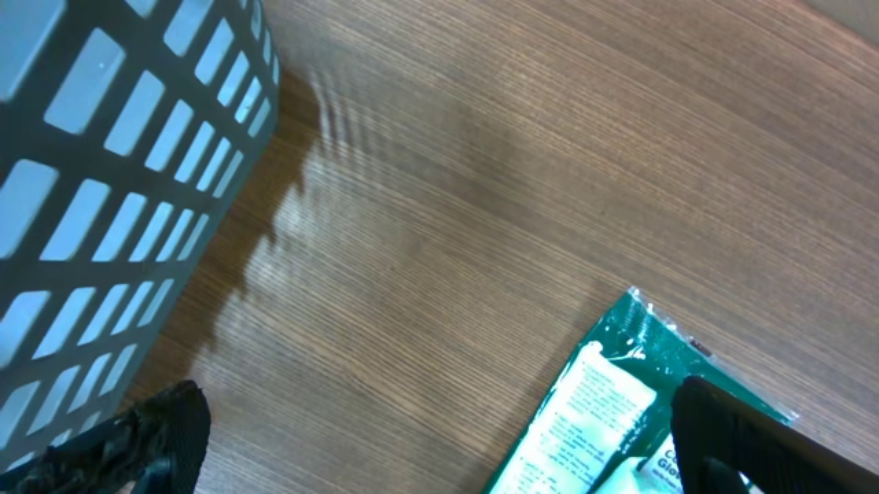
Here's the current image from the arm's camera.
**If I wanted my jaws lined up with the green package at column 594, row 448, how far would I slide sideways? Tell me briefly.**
9.3 cm right to line up with the green package at column 594, row 448.

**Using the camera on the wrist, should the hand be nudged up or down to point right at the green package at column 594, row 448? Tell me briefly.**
Should be down.

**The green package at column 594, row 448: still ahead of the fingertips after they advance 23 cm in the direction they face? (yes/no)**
no

